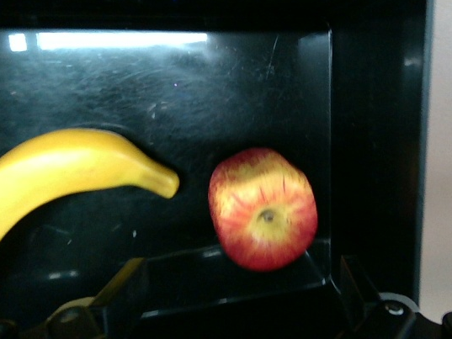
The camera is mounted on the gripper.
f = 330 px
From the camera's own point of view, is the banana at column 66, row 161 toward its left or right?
left
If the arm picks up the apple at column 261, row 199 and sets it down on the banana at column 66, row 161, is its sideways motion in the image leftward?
yes
